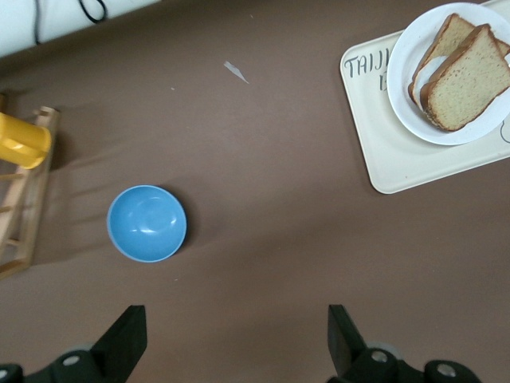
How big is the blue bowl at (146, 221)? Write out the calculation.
Physical size: about 13.3 cm
Edges: (107, 223), (186, 223)
Size in pixels = 186 - 107 = 79 px
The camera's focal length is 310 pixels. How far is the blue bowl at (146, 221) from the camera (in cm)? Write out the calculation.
Distance = focal length * physical size / size in pixels = 310 * 13.3 / 79 = 52.2 cm
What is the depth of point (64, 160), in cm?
56.1
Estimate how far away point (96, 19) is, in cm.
47.9
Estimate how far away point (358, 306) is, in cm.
58.6
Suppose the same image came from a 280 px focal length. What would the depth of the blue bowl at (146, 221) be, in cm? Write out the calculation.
Distance = focal length * physical size / size in pixels = 280 * 13.3 / 79 = 47.1 cm
